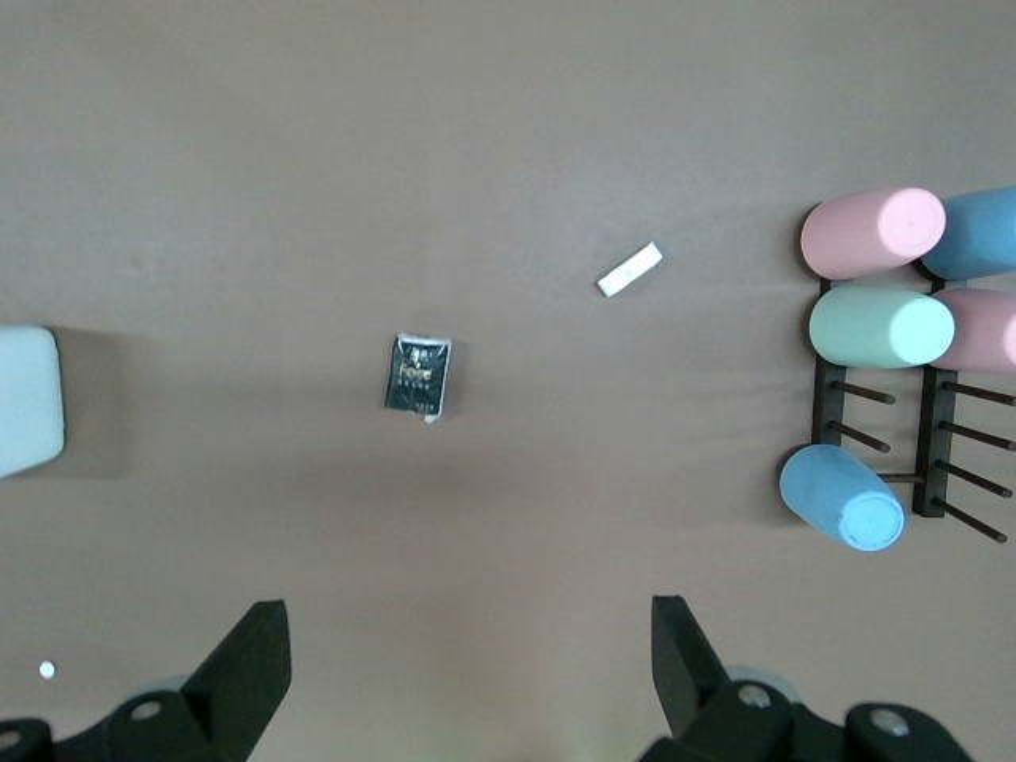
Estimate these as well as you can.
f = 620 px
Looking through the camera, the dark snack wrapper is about 60 cm away.
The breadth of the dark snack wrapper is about 5 cm.
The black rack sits 60 cm from the camera.
